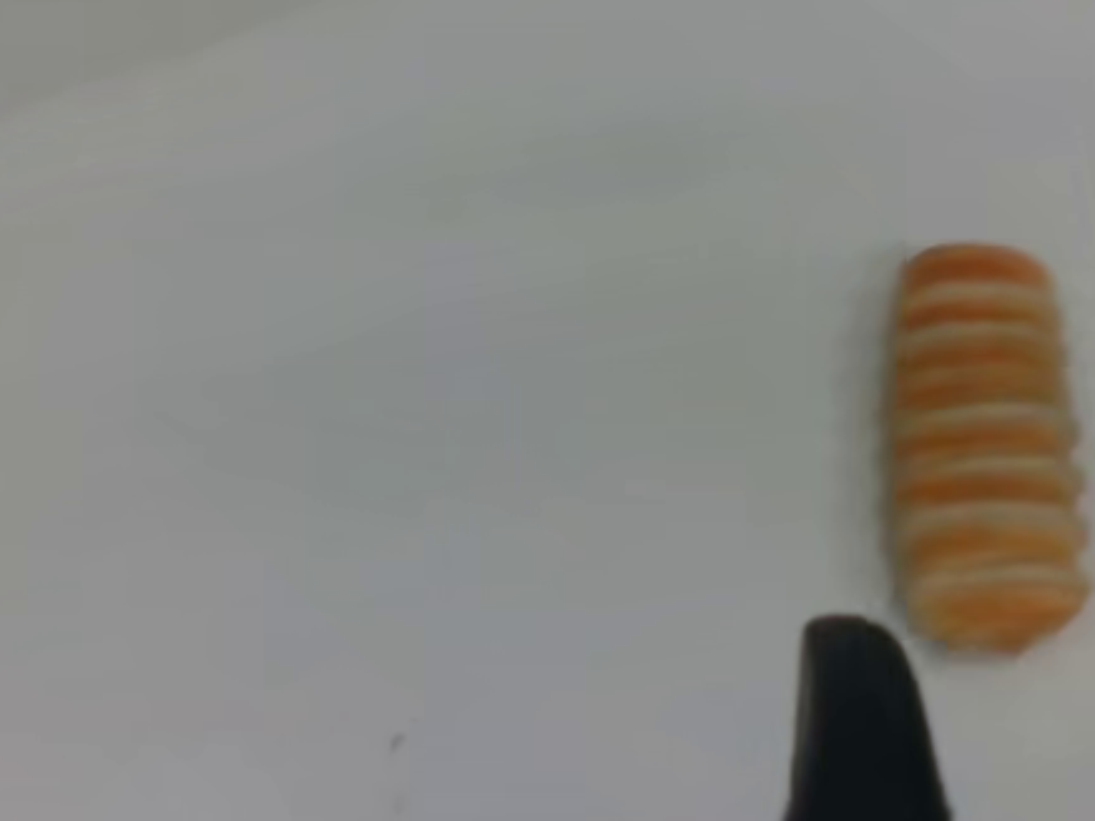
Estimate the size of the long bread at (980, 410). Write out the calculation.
True span ≈ 14.7 cm
Edges: (972, 243), (993, 652)
Apparent span = √((993 − 972)² + (652 − 243)²) = 410 px
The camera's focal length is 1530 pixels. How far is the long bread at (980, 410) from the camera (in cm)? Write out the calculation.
Depth = focal length × true span ÷ apparent span = 1530 × 14.7 ÷ 410 = 54.9 cm
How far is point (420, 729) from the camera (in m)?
0.523
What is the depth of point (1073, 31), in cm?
62.6
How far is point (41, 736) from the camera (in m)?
0.534
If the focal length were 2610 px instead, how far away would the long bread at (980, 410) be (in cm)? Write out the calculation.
Depth = focal length × true span ÷ apparent span = 2610 × 14.7 ÷ 410 = 93.6 cm
